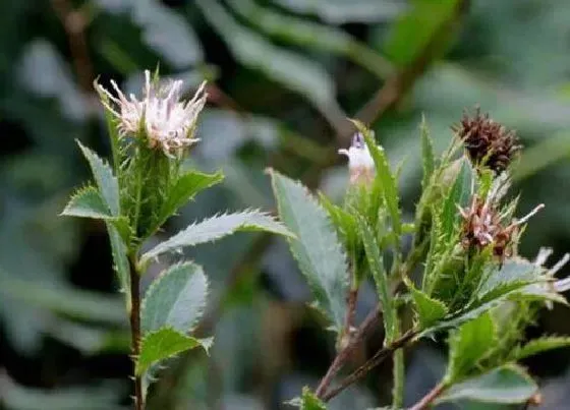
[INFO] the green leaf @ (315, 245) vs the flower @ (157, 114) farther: green leaf
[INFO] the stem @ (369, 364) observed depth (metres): 0.337
